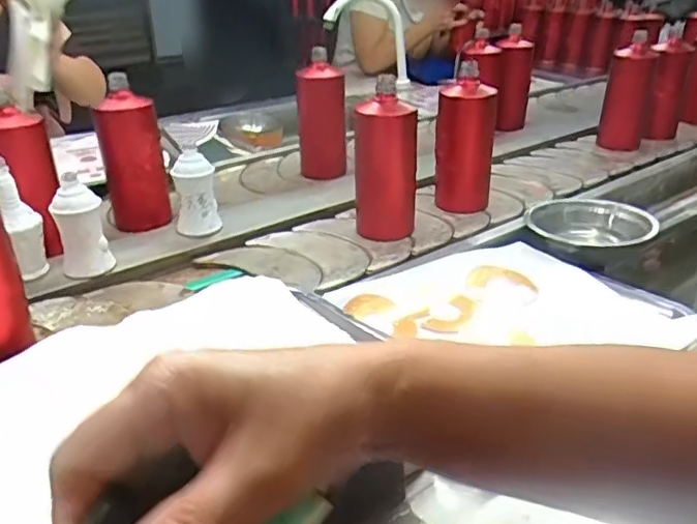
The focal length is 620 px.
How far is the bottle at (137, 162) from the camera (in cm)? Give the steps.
Endpoints: (117, 72), (144, 231)
Physical size ≈ 23.3 cm
Size in the image = √((144 − 117)² + (231 − 72)²) = 161 px
Distance from the camera = focal length × physical size ÷ size in the image = 620 × 23.3 ÷ 161 = 89.7 cm
